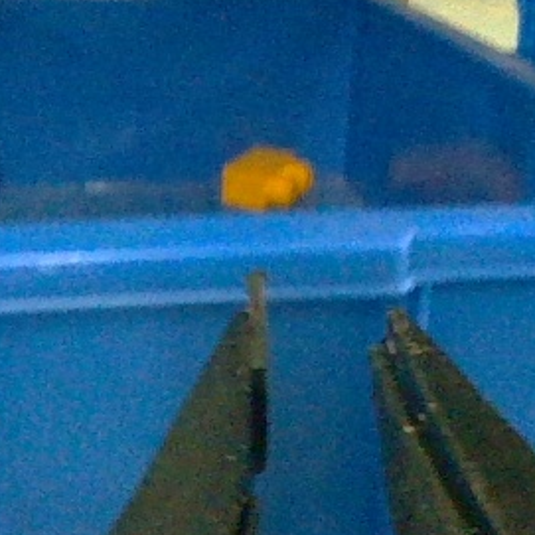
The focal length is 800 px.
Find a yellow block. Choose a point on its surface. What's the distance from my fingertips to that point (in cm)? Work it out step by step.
Where the fingertips would meet: at (318, 347), depth: about 10.0 cm
Yellow block: at (267, 176), depth: about 63.2 cm
Forward = object depth - fingertip depth = 63.2 - 10.0 = 53.2 cm
Right of the fingertips: about 0.6 cm
Down from the fingertips: about -1.6 cm
Total distance = sqrt(forward^2 + right^2 + down^2) = sqrt(53.2^2 + 0.6^2 + (-1.6)^2) = 53.2 cm
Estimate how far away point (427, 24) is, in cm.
50.7
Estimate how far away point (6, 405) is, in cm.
21.8
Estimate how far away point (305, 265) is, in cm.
20.3
